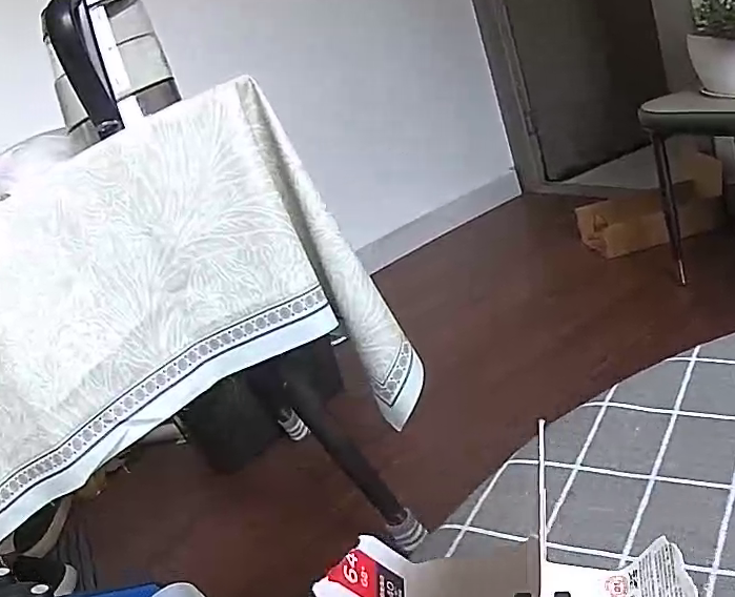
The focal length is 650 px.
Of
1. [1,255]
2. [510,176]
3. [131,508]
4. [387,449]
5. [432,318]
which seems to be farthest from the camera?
[510,176]

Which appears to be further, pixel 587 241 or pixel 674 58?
pixel 674 58

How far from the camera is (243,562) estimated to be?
1.084m

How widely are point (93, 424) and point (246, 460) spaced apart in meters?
0.800

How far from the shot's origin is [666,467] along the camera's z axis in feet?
0.731

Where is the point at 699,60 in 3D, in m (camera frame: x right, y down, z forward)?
(0.675, -0.560, 1.221)

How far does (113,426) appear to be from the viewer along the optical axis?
0.618m

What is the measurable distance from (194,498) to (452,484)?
2.021 feet

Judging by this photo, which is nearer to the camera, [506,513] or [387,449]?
[506,513]

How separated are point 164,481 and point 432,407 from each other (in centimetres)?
68.6

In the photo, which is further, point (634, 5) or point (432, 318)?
point (634, 5)

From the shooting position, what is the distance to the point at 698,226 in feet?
5.218

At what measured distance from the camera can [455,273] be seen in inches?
75.38

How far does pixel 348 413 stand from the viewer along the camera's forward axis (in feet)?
4.615

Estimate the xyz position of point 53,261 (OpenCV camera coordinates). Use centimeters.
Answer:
(-30.6, -5.0, 57.4)

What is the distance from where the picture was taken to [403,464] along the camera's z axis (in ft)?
3.817

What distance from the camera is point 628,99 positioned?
99.58 inches

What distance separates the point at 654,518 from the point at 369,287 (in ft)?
1.710

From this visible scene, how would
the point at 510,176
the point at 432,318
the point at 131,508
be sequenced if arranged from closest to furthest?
the point at 131,508
the point at 432,318
the point at 510,176

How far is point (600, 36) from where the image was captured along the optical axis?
94.86 inches

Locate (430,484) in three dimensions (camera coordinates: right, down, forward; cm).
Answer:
(10.5, 31.9, 108.3)

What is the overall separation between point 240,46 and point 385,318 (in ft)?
4.727

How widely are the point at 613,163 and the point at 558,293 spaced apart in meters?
1.185
